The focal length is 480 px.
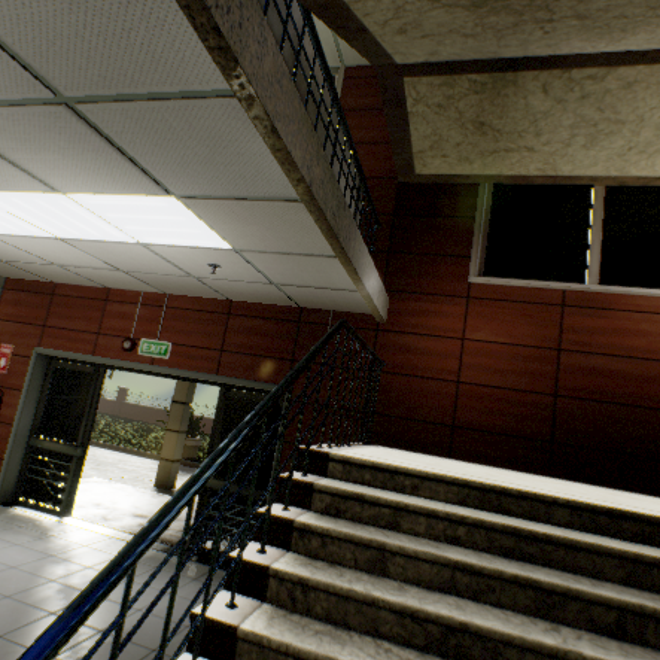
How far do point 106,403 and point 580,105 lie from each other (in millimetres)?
35841

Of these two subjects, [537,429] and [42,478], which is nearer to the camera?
[537,429]

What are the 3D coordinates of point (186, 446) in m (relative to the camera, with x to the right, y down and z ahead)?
(-5.49, 4.44, 17.97)

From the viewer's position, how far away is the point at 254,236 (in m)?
3.80

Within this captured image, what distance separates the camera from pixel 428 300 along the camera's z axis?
5.75 metres

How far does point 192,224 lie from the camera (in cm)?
375

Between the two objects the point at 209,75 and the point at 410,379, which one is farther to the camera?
the point at 410,379

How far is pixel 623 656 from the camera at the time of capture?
2.00 meters

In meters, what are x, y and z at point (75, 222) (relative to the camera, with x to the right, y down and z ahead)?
(-2.28, -0.96, 4.16)

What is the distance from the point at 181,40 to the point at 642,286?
5418 mm

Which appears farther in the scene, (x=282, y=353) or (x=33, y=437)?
(x=33, y=437)

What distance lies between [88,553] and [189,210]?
428 centimetres

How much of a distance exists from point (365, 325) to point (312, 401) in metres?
1.14

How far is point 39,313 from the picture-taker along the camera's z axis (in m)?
7.12

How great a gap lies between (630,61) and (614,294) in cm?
236

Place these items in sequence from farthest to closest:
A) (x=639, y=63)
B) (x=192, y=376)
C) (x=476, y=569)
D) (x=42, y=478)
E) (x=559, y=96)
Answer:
(x=42, y=478) > (x=192, y=376) > (x=559, y=96) > (x=639, y=63) > (x=476, y=569)

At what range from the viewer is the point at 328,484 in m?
2.91

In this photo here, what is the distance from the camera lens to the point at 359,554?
2.52 metres

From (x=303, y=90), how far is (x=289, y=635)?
3.29m

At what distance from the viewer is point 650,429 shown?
4.94 metres

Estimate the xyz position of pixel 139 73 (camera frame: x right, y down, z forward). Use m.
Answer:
(-0.83, -1.11, 2.04)

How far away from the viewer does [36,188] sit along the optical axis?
3.51 meters

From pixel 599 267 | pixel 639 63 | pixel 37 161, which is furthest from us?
pixel 599 267
